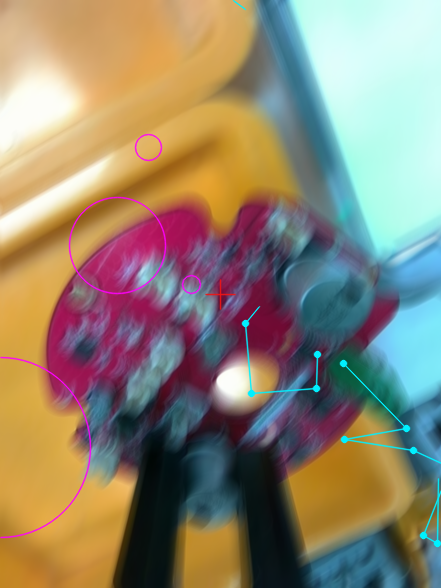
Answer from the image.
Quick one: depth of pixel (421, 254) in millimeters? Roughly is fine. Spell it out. Two hundred forty-eight millimetres.
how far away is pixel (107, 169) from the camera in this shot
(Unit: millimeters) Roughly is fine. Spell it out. One hundred forty-nine millimetres.
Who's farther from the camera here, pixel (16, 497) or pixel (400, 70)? Pixel (16, 497).
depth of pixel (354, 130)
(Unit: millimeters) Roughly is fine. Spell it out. Two hundred nineteen millimetres.
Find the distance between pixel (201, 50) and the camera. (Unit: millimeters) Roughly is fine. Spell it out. One hundred thirty-eight millimetres.
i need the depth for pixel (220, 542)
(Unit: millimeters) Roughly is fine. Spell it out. Two hundred ninety-nine millimetres.
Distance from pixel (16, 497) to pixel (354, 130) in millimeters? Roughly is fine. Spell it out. Three hundred seventy-two millimetres.
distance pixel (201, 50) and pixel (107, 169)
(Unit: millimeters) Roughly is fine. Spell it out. Fifty-nine millimetres.
